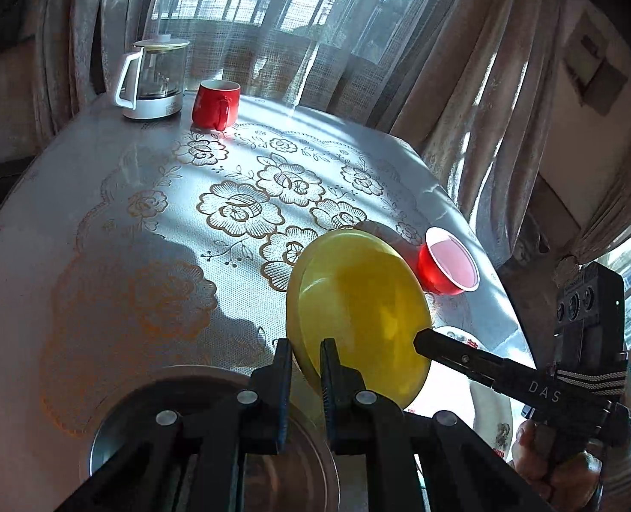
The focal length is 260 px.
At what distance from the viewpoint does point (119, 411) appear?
11.1 cm

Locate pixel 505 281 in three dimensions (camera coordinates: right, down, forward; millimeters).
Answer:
(1598, 177, 1781)

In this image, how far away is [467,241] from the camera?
54.1cm

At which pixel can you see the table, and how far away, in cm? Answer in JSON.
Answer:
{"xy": [92, 218], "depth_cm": 23.6}

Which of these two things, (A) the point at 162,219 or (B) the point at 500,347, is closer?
(A) the point at 162,219

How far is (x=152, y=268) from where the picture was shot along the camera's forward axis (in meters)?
0.235

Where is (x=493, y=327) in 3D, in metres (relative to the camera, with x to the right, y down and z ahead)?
(0.330, 0.123, 0.391)

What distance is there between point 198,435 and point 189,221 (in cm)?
27.8

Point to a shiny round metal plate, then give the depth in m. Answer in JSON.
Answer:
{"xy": [306, 457], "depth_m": 0.144}

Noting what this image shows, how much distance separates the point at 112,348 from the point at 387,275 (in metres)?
0.245

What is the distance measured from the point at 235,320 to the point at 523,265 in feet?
7.293

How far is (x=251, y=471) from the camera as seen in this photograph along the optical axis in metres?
0.148

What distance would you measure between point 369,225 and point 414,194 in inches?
8.79

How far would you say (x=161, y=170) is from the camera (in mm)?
326

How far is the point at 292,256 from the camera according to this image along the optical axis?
0.314 metres

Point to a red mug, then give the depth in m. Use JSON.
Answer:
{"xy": [215, 105], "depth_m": 0.394}

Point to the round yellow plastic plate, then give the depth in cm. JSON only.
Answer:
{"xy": [362, 316], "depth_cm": 18.8}

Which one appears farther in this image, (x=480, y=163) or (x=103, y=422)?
(x=480, y=163)

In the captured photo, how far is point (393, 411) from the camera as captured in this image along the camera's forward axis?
0.223ft

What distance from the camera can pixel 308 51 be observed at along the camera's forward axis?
0.704 meters

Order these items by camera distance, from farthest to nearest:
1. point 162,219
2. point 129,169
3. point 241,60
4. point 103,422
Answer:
point 241,60
point 129,169
point 162,219
point 103,422
